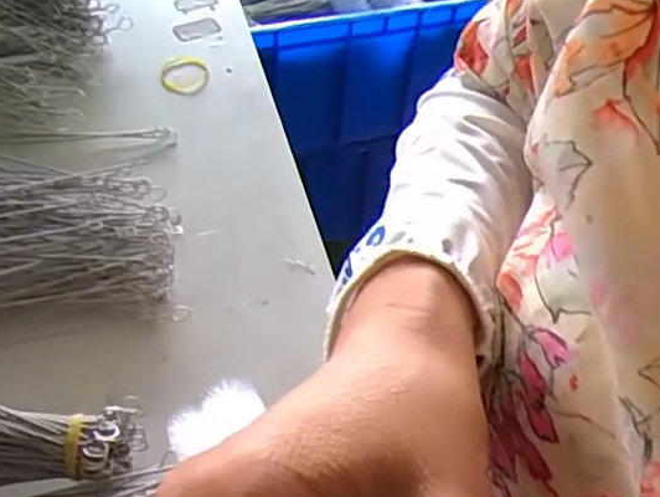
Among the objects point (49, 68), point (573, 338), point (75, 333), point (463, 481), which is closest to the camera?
point (463, 481)

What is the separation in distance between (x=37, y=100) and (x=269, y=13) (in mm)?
661

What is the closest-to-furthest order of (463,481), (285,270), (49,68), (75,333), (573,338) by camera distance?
(463,481) < (573,338) < (75,333) < (285,270) < (49,68)

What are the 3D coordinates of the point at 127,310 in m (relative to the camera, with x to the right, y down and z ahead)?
(-0.108, 0.033, 0.383)

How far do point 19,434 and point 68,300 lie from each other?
9.0 centimetres

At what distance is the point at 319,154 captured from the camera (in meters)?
1.169

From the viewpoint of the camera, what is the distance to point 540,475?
20.1cm

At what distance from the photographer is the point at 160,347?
0.379 metres

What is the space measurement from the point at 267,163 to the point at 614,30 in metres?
0.316

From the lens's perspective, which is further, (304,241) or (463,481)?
(304,241)

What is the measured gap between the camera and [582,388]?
191mm

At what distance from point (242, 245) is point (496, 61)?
19.1 centimetres

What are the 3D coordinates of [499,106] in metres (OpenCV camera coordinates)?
(0.073, -0.061, 0.306)

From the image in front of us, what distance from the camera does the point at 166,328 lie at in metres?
0.383

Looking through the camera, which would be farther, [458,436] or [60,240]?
[60,240]

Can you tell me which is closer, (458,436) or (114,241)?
(458,436)

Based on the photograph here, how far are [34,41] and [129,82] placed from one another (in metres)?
0.070

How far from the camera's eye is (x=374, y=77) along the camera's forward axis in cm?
110.8

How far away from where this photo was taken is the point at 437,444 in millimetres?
155

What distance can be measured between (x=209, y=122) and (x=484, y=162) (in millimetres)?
277

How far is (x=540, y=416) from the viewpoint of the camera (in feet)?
0.657

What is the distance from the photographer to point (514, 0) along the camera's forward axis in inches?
11.83

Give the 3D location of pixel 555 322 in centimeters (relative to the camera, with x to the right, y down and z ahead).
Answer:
(6.4, 2.1, 20.3)
